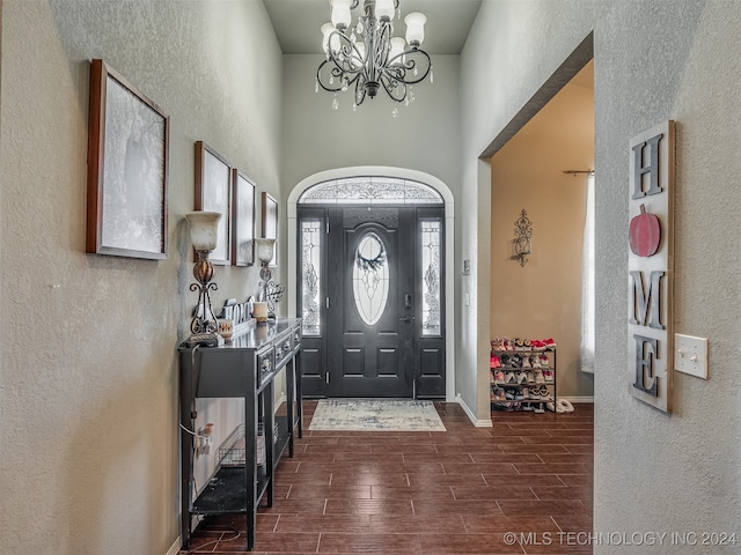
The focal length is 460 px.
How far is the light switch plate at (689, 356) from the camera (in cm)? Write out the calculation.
Edges: (691, 335), (691, 376)
Physical size ≈ 12.2 cm
Size in the image = 376 - 335 = 41 px
Depth = focal length * physical size / size in the image = 460 * 12.2 / 41 = 136.9 cm
